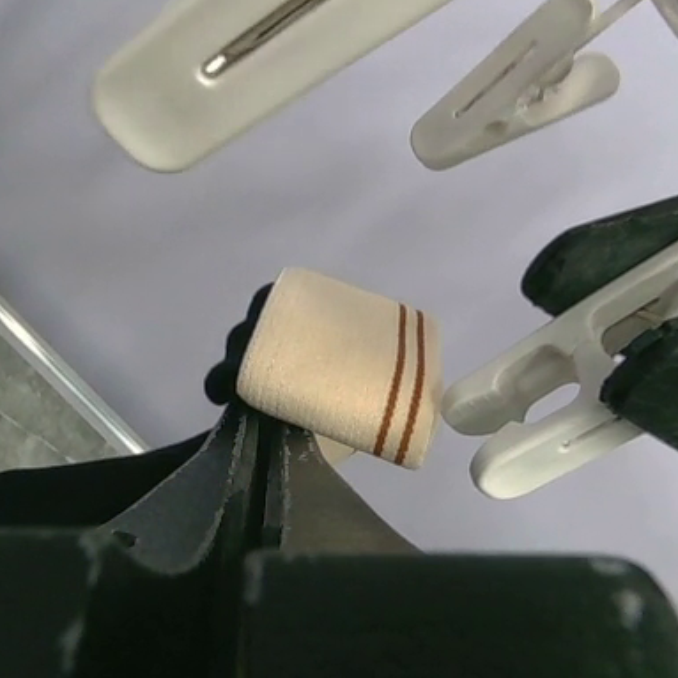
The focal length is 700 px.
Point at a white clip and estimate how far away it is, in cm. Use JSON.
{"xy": [533, 84], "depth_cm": 15.9}
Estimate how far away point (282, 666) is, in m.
0.030
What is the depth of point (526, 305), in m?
0.491
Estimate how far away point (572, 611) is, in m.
0.032
